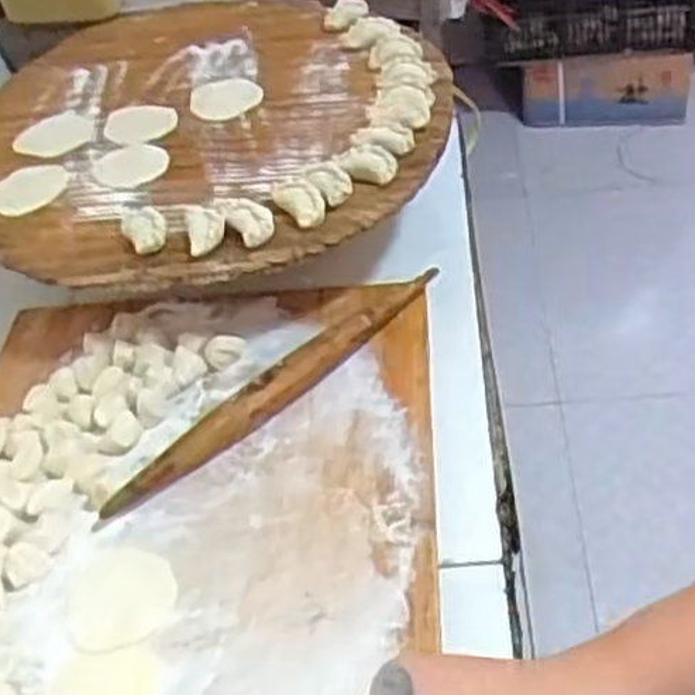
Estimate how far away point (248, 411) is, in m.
0.77
